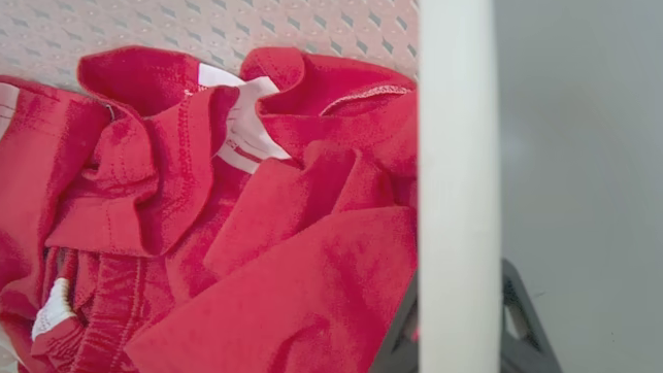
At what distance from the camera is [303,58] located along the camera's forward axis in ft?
0.59

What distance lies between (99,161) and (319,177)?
0.11m

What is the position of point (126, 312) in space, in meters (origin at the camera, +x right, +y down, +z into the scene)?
(-0.076, 0.049, 0.214)

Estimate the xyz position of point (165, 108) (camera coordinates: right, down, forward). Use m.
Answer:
(-0.062, -0.029, 0.221)

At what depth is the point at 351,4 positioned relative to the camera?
16.5 cm

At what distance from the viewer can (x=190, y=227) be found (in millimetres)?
208

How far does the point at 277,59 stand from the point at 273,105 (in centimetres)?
1.5

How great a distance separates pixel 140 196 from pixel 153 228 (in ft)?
0.04

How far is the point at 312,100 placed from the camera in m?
0.18

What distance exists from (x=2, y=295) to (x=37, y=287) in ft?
0.05

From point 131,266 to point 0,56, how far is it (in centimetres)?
8.7

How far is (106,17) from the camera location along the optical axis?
200 millimetres

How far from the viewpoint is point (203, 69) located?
0.691 ft

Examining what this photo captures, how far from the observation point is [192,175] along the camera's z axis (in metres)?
0.21

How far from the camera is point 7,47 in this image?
21.5 cm

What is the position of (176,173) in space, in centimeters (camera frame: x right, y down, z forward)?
(-5.7, -0.4, 21.5)

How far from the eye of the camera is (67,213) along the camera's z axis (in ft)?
0.74

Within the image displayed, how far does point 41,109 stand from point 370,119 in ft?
0.43
